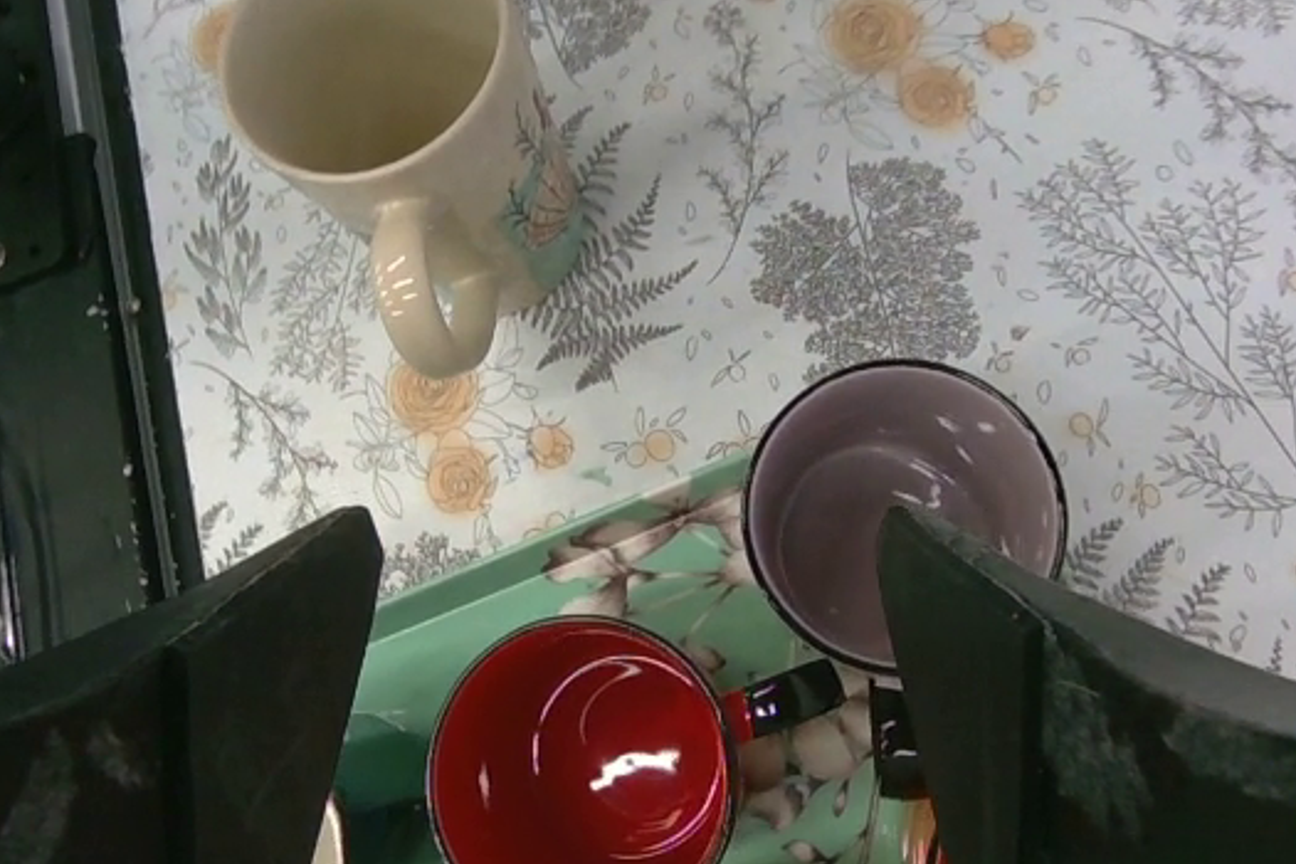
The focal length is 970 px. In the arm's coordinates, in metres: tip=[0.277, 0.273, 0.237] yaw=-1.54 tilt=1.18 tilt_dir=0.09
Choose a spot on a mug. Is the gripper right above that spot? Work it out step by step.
Mug: pixel (586, 793)
Where the gripper would land: (716, 641)
Gap right in the image ≈ -0.045 m
Gap up in the image ≈ -0.052 m
Image right, in the arm's axes = (cos(yaw), sin(yaw)) = (cos(-1.54), sin(-1.54)) = (0.031, -1.000)
Image up, in the arm's axes = (-sin(yaw), cos(yaw)) = (1.000, 0.031)
Move = gap right × image right + gap up × image up = -0.045 × (0.031, -1.000) + (-0.052) × (1.000, 0.031) = (-0.053, 0.043) m
New position = tip + move = (0.277, 0.273) + (-0.053, 0.043) = (0.224, 0.316) m
Distance to move = √((-0.053)² + 0.043²) = 0.068 m
Lined up (within 0.02 m)? 0.068 ≥ 0.02, so no
